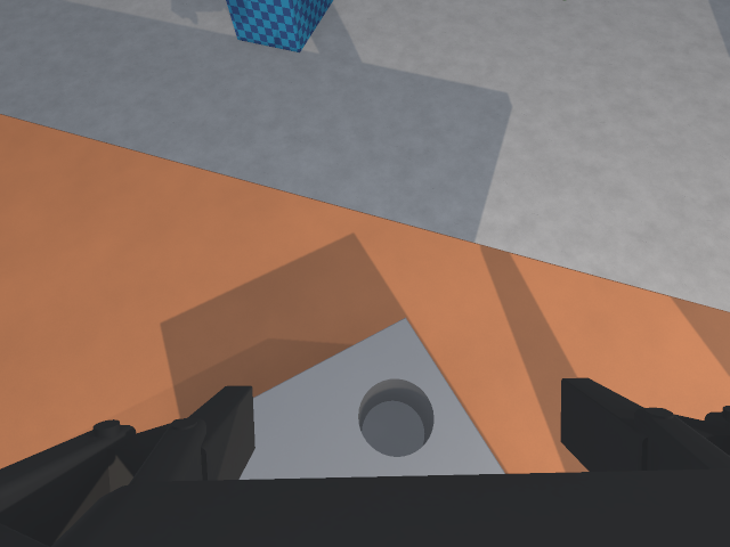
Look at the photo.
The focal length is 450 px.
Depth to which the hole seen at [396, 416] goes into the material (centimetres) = 4.5
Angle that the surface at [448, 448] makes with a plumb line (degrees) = 90
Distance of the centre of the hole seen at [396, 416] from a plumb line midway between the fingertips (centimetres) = 1.4
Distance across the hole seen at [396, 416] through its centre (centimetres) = 3.3
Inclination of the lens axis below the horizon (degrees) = 62
